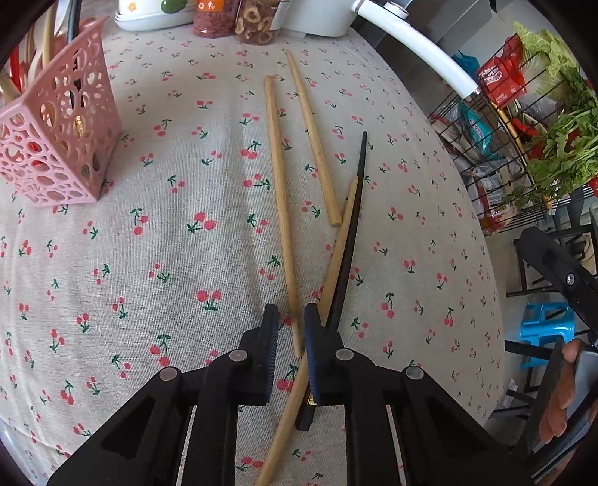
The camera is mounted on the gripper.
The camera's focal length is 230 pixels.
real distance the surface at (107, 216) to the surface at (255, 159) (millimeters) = 111
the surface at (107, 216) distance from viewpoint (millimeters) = 110
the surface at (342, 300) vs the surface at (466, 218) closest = surface at (342, 300)
